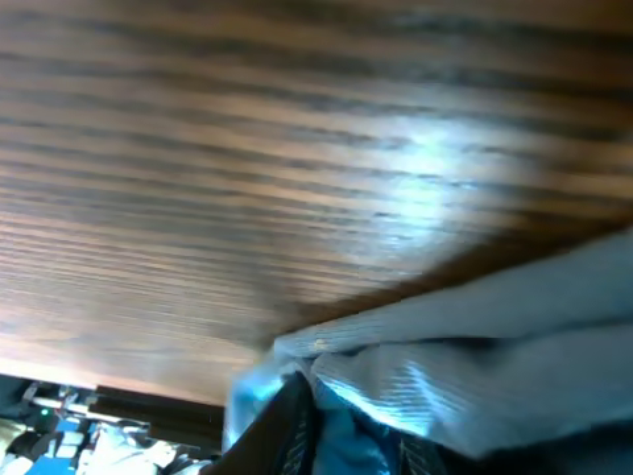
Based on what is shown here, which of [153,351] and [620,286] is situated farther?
[153,351]

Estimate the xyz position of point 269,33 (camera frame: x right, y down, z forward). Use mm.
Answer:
(-3, -14, 29)

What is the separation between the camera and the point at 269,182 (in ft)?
0.148

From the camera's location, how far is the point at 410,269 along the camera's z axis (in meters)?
0.058

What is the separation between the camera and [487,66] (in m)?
0.027

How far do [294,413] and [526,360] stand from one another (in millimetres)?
38

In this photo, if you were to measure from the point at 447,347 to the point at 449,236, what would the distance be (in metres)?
0.026

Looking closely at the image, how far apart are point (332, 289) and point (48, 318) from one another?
0.109 m

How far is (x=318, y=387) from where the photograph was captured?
0.088 metres

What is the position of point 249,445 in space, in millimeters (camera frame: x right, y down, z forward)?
(-9, 30, 62)

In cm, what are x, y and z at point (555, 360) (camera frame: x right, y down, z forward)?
(3.4, 1.7, 5.7)

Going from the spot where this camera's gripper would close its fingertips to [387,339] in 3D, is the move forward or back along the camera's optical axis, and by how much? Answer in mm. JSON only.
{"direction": "back", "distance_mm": 20}

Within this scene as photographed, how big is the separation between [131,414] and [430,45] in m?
0.375

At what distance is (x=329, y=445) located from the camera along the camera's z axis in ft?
0.281

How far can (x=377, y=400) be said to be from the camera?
0.240ft

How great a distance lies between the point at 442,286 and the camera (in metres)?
0.061

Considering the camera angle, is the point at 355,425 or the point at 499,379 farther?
the point at 355,425

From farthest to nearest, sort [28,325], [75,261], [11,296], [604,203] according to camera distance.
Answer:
[28,325] → [11,296] → [75,261] → [604,203]

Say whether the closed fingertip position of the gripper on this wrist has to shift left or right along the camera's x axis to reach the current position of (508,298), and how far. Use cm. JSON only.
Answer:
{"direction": "right", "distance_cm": 1.7}

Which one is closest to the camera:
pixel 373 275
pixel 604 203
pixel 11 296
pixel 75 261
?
pixel 604 203

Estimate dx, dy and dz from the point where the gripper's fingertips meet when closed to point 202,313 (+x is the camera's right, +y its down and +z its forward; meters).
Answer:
(-0.034, -0.017, 0.003)

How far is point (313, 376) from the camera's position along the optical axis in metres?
0.089

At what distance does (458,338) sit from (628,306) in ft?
0.081

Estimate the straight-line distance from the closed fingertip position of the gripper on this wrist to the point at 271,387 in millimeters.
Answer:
26

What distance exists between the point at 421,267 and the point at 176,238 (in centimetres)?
3.5

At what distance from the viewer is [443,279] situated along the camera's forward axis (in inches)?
2.31
